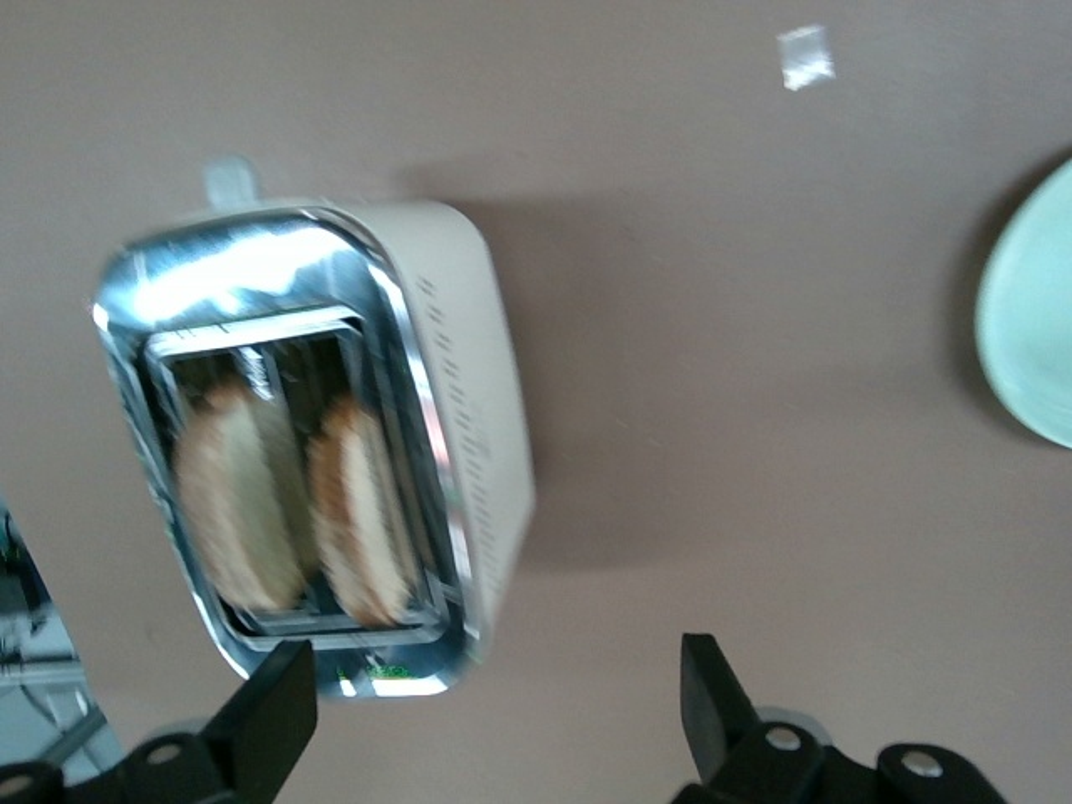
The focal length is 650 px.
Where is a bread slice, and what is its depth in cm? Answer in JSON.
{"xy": [359, 526], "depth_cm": 28.2}
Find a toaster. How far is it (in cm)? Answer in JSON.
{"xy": [304, 302], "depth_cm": 26.8}
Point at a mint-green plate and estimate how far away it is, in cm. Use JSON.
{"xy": [1025, 292], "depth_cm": 38.7}
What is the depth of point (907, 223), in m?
0.394
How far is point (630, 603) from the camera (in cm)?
50.6
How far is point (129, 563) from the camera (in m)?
0.561
